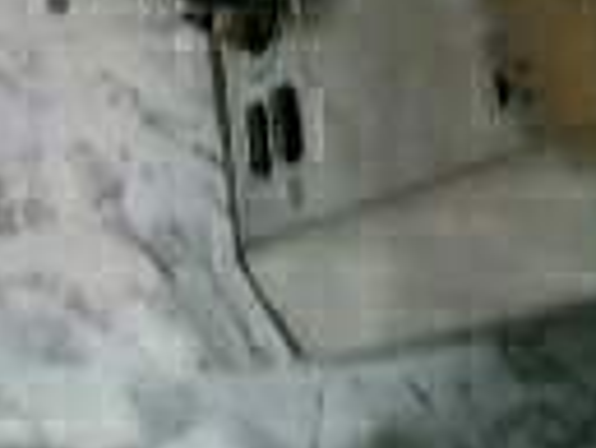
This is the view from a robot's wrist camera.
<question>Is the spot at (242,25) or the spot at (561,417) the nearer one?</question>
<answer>spot at (242,25)</answer>
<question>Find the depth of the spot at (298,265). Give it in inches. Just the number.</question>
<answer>11.8</answer>
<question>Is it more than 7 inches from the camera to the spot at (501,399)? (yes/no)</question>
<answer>yes</answer>
